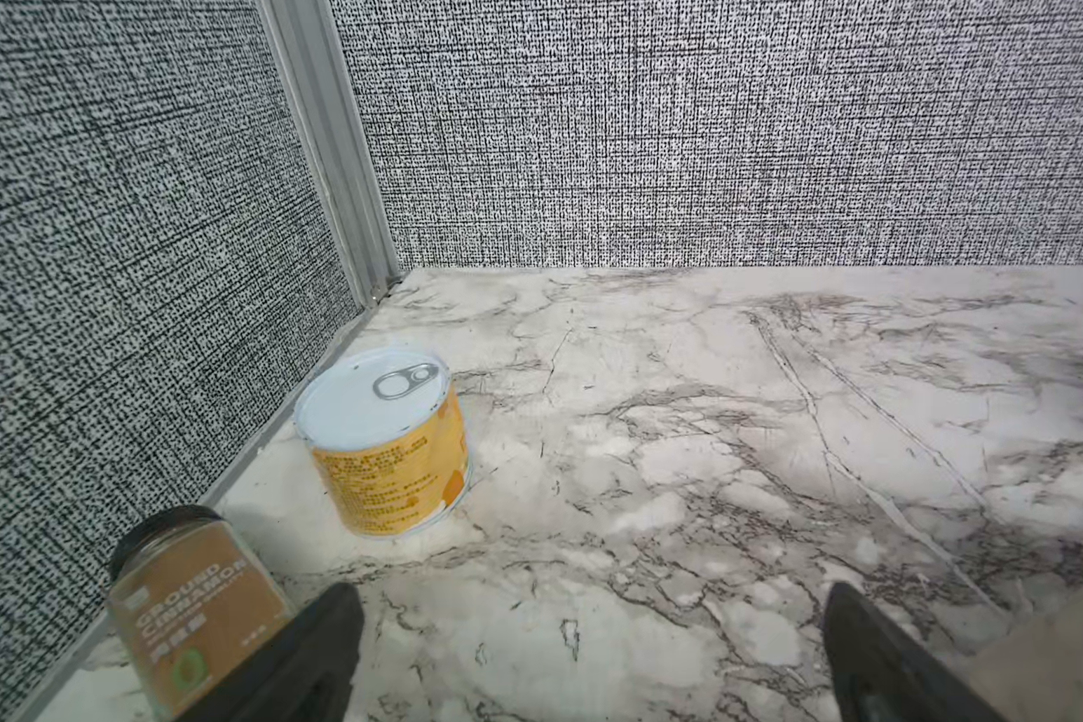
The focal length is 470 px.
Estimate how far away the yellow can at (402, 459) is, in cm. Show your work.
True size ≈ 9.2 cm
Opposite edges: (352, 356), (432, 519)
Apparent size = sqrt((432 - 352)^2 + (519 - 356)^2) = 182 px
Distance from the camera = focal length * true size / apparent size = 470 * 9.2 / 182 = 23.8 cm
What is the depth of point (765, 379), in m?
0.327
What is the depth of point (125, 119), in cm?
28.0
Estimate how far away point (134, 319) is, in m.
0.286
